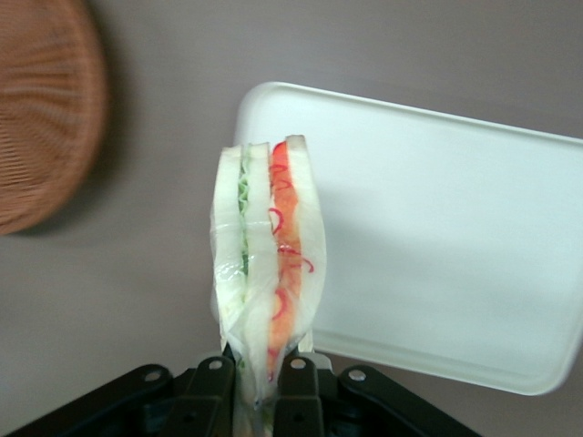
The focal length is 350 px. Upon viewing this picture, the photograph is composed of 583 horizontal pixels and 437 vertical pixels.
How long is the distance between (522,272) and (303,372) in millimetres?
334

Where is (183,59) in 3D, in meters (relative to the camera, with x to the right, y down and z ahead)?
(-0.109, -0.162, 0.348)

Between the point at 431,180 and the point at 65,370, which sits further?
the point at 65,370

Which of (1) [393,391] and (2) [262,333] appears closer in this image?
(1) [393,391]

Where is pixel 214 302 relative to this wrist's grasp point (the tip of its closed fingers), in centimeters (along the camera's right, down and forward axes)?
(-7.7, 3.7, 23.5)

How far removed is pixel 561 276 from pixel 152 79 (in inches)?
17.97

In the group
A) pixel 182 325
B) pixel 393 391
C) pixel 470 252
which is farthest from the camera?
pixel 182 325

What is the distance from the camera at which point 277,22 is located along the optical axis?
0.334 metres

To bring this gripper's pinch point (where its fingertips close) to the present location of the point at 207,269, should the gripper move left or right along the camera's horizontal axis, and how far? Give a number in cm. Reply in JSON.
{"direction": "left", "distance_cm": 8.4}

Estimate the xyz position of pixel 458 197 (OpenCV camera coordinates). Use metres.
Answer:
(0.162, -0.026, 0.347)

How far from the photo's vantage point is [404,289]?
1.216 feet

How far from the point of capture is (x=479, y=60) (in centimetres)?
32.4

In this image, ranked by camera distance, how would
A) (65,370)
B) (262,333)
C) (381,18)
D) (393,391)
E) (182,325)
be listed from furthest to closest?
(65,370), (182,325), (381,18), (262,333), (393,391)

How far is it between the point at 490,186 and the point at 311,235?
0.261 metres

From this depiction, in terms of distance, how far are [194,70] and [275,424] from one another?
1.133 feet

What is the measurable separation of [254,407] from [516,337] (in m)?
0.359

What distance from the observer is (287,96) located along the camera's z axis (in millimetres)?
344

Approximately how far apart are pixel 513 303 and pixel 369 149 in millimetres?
218

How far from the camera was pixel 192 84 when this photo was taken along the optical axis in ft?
1.154

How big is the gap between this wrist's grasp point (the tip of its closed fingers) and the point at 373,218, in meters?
0.224

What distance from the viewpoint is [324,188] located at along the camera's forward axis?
1.177 ft

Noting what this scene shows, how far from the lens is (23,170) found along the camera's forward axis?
368 mm

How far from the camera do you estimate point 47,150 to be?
360 mm

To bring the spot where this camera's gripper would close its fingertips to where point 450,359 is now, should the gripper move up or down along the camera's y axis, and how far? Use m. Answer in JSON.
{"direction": "down", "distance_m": 0.095}

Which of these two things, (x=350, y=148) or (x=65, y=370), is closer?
(x=350, y=148)

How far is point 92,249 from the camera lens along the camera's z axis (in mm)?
398

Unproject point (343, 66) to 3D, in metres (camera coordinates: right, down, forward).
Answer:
(0.048, -0.149, 0.336)
